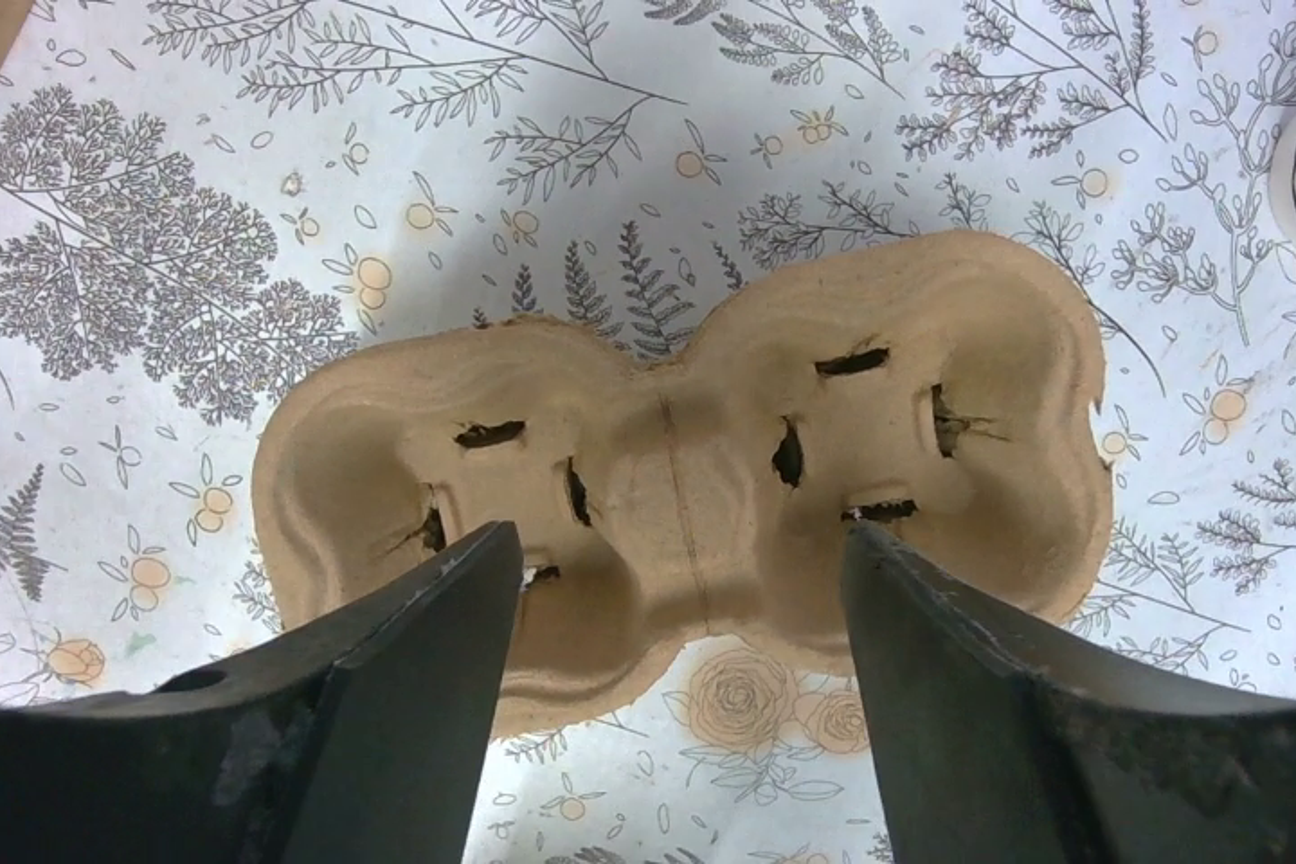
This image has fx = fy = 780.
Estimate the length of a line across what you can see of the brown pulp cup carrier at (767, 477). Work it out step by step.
Real size ≈ 20.7 cm
Opposite edges: (269, 577), (1087, 414)
Size in pixels = √((1087 - 269)² + (577 - 414)²) = 834 px
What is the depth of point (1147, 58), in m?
0.250
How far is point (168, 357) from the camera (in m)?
0.255
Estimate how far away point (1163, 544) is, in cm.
28.3
